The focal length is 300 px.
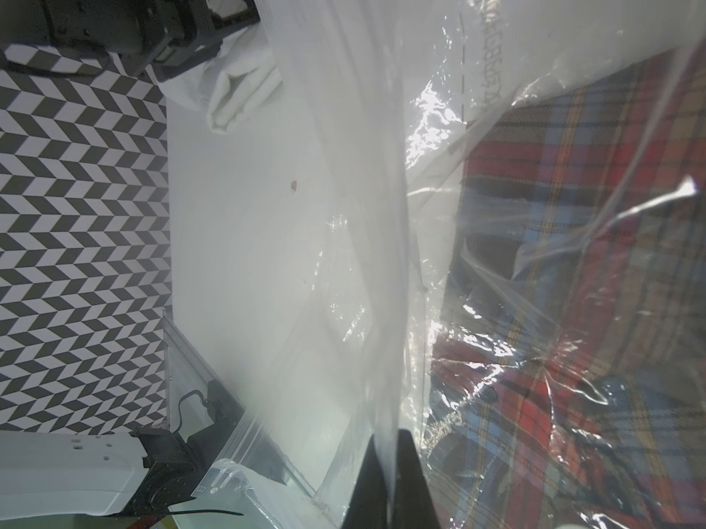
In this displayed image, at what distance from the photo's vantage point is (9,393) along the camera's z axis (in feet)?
1.64

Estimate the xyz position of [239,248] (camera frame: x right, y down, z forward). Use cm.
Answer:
(-15.4, -2.0, 40.9)

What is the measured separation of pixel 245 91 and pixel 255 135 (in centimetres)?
4.2

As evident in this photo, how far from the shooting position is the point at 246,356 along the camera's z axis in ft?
1.42

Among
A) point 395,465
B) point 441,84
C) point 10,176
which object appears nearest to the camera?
point 395,465

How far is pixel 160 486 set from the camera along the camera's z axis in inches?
14.08

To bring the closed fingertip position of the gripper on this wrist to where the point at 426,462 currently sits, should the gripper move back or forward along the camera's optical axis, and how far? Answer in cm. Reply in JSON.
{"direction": "forward", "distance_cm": 13.2}

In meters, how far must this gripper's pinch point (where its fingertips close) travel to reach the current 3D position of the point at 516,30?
0.20

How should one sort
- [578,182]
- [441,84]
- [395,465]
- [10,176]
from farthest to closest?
[10,176] → [441,84] → [578,182] → [395,465]

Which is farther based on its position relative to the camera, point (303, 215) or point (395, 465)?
point (303, 215)

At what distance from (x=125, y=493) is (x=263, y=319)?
226 millimetres

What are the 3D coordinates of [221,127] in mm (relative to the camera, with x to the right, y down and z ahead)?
(-148, -145, 342)

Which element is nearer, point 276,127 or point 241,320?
point 276,127

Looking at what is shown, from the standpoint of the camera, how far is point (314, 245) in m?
0.32

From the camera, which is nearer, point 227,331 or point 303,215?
point 303,215

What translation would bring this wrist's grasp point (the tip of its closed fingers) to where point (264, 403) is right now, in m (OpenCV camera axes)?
(-0.128, 0.126, 0.313)

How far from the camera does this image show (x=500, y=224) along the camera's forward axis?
18.1 centimetres

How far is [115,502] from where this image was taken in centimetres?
32.4

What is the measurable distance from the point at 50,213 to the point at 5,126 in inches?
4.37

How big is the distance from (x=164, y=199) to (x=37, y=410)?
1.389 ft

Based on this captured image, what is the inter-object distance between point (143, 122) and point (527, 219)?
0.57 m

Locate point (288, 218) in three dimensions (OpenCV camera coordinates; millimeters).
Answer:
(-71, -48, 334)

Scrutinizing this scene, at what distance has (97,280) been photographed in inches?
20.64

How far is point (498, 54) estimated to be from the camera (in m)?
0.17

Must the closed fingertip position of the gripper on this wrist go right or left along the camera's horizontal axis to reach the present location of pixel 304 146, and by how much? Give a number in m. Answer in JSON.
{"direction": "left", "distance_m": 0.055}

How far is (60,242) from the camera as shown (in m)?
0.47
